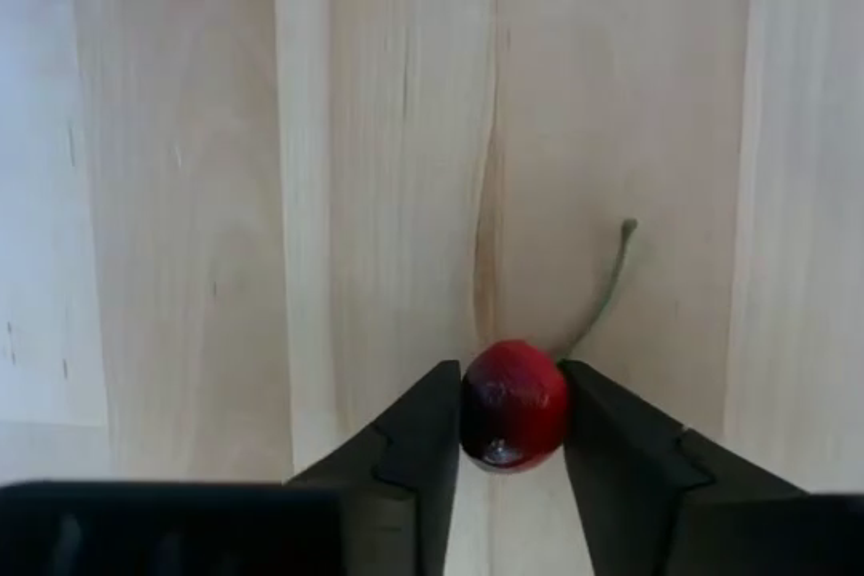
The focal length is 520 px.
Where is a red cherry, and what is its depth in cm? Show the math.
Position in the image: (516, 384)
Edges: (514, 341), (514, 471)
Size in pixels = 471 - 341 = 130 px
True size ≈ 2.2 cm
Distance from the camera = focal length · true size / size in pixels = 520 · 2.2 / 130 = 8.8 cm
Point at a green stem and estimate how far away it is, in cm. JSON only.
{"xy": [629, 224], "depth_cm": 9.3}
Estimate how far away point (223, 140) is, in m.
0.099
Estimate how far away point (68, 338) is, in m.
0.107
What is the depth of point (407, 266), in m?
0.098
